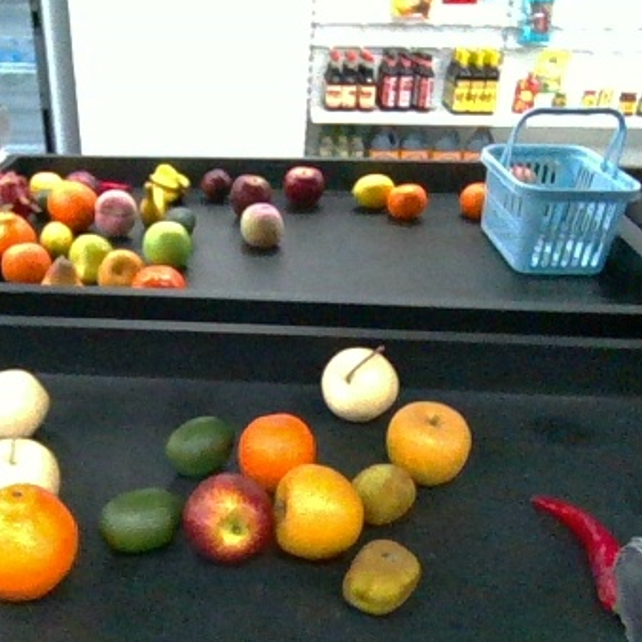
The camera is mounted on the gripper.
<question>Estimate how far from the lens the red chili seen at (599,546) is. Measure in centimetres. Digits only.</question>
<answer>69.5</answer>
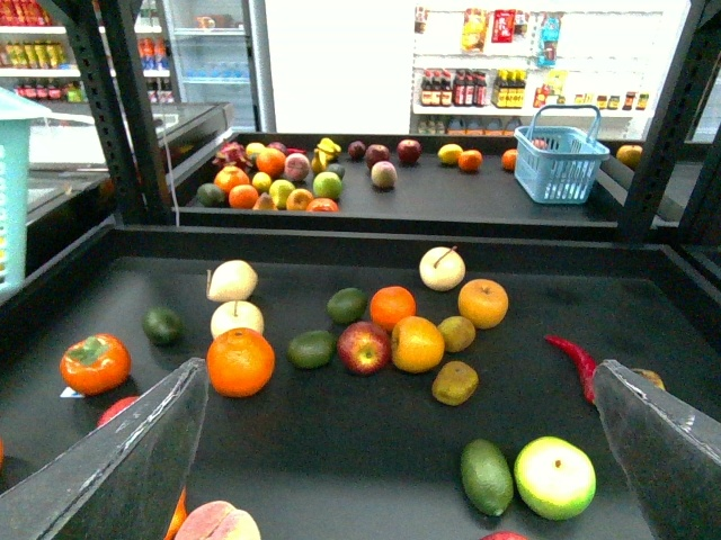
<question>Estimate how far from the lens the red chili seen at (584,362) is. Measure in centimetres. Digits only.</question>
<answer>70.0</answer>
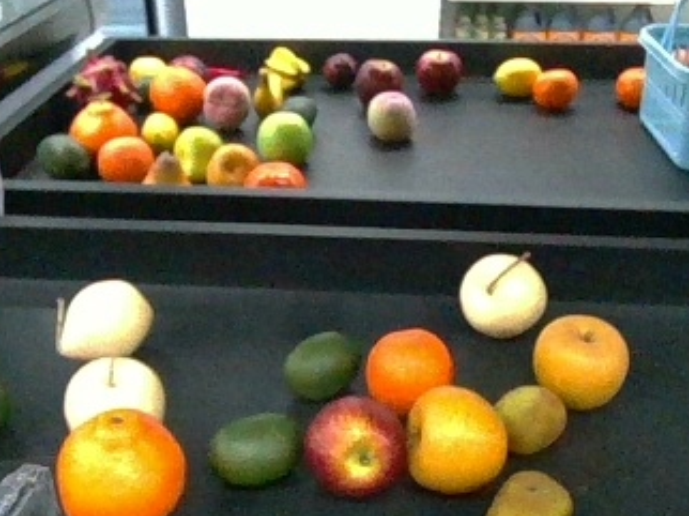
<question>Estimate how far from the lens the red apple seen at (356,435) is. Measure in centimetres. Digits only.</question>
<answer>68.9</answer>
